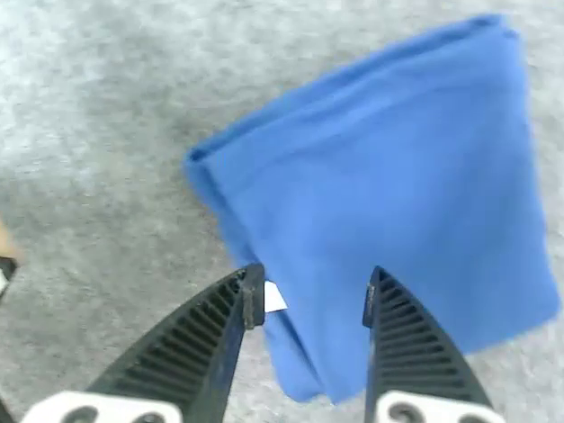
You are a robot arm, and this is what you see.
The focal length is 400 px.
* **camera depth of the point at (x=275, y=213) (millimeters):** 213
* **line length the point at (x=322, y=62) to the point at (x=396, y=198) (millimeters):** 80
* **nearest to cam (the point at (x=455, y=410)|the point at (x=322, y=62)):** point at (x=455, y=410)
